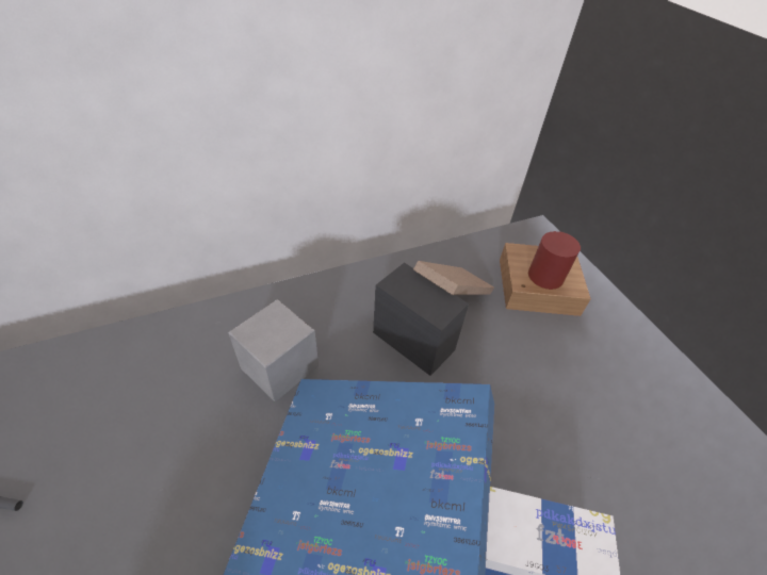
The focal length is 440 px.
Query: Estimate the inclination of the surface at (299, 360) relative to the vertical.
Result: about 0°
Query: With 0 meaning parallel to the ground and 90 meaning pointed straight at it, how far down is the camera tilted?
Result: about 48°
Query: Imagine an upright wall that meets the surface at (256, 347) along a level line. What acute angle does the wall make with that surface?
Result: about 89°
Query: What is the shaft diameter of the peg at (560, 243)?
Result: about 3 centimeters
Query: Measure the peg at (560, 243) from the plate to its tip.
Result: about 4 centimeters
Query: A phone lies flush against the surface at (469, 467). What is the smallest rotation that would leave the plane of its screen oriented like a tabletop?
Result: about 20°
